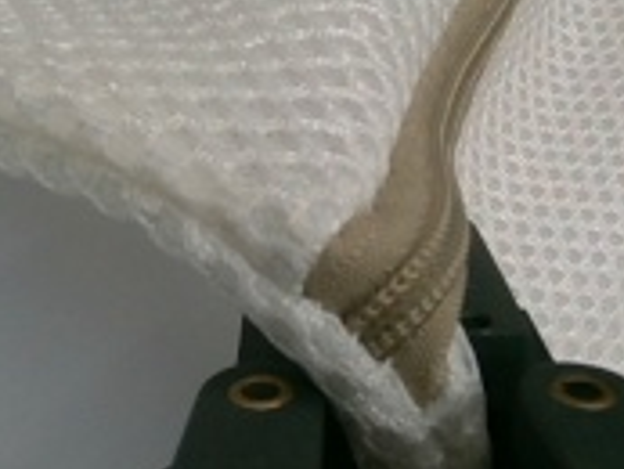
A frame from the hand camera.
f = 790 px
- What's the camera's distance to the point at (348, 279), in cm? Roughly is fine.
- approximately 8cm
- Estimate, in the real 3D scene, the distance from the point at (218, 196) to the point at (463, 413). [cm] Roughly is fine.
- approximately 3cm
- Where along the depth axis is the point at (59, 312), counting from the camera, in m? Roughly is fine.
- approximately 0.12m
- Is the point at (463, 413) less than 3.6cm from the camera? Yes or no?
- no
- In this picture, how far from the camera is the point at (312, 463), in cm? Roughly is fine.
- approximately 6cm
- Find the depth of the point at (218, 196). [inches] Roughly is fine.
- approximately 3in
